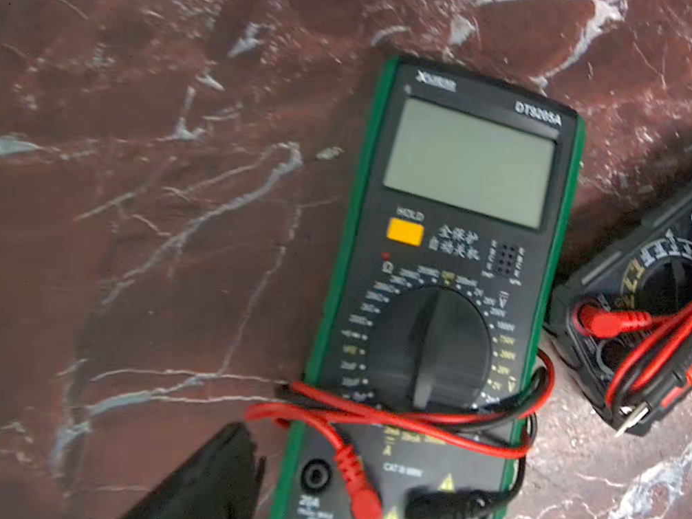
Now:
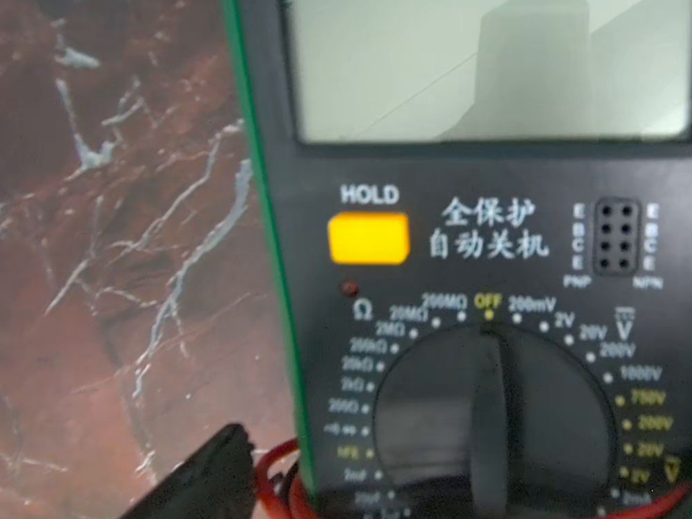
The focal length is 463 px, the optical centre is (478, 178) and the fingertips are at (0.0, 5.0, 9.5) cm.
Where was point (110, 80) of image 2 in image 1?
[224, 98]
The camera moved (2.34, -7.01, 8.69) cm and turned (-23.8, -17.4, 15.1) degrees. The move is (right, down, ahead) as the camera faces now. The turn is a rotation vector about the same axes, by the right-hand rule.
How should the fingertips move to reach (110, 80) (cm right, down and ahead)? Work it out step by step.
Match in image 1: (224, 98)
Lens distortion: small
Corrected for the turn = (224, 98) rotated by (23.8, 17.4, -15.1) degrees = (327, -45)
Parallax in x = 327 - 110 = 217 px
Pixels from centre = 327 - 478 = -151 px
Depth = (focal length * move right - pixels from centre * move ahead) / parallax = (463 * 2.34 - (-151) * 8.69) / 217 = (1083.42 - (-1312.19)) / 217 = 2395.61 / 217 = 11.0 cm
Right of the camera = (x - centre x) * depth / focal length = (110 - 478) * 11.0 / 463 = -8.7 cm
Down from the camera = (y - centre y) * depth / focal length = (80 - 178) * 11.0 / 463 = -2.3 cm
From the fingertips = (right, down, depth) - fingertips = (-8.7, -2.3, 11.0) - (0.0, 5.0, 9.5) = (-8.7, -7.3, 1.5) cm
Between the fingers? no
